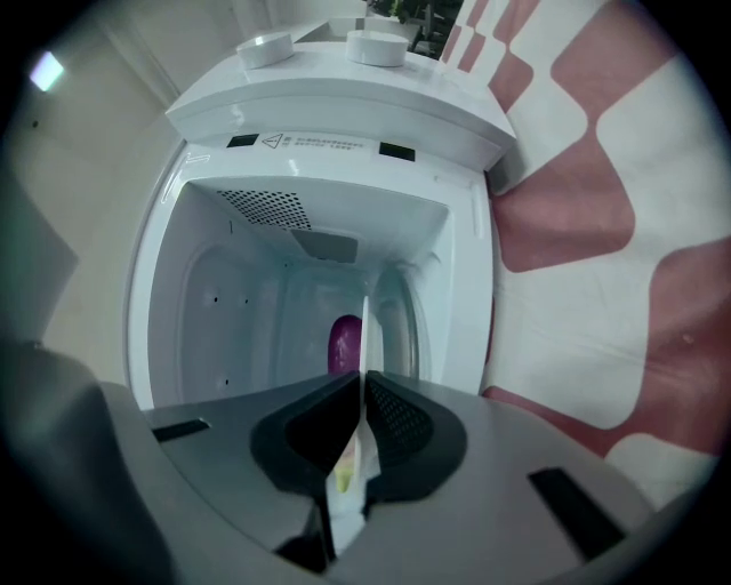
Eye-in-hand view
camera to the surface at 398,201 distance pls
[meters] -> 0.093 meters
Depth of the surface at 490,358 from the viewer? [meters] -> 0.097 meters
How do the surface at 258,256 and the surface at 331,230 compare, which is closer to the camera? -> the surface at 331,230
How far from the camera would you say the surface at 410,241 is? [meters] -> 0.134 meters
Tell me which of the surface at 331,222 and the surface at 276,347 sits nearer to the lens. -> the surface at 331,222
